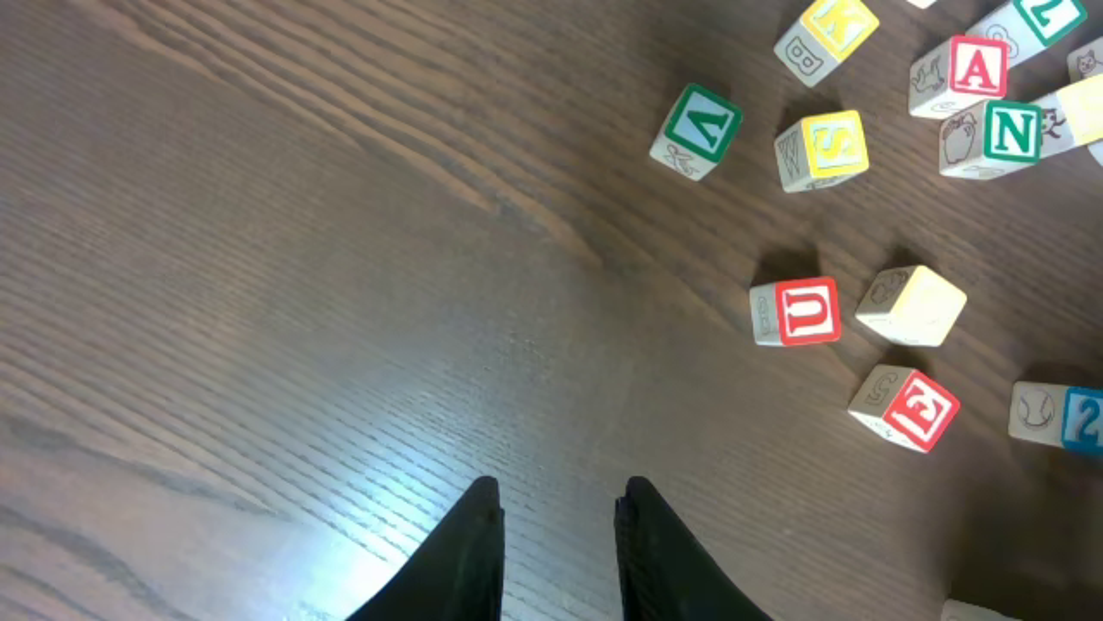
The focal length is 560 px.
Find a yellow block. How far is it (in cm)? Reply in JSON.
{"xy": [833, 131], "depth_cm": 26.6}
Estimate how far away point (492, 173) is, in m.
0.29
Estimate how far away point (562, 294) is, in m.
0.29
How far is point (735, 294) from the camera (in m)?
0.29
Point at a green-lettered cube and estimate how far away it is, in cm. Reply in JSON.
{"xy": [702, 121], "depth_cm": 26.3}
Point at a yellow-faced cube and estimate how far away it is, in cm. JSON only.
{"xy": [909, 309], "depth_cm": 26.5}
